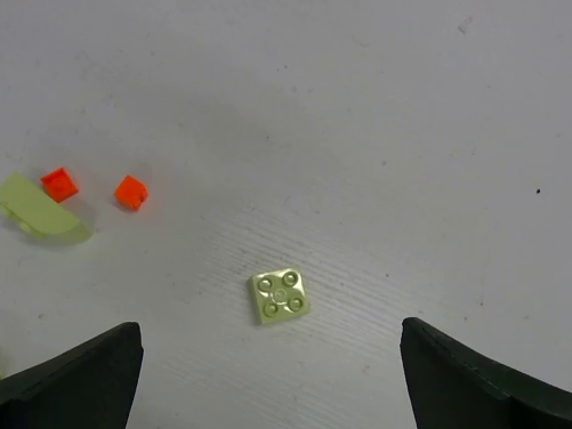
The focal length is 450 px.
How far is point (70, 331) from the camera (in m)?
0.28
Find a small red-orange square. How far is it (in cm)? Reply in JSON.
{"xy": [130, 193], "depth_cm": 28.0}
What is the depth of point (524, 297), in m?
0.33
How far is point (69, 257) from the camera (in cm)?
28.1
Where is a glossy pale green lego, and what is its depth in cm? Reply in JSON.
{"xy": [278, 291], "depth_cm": 28.2}
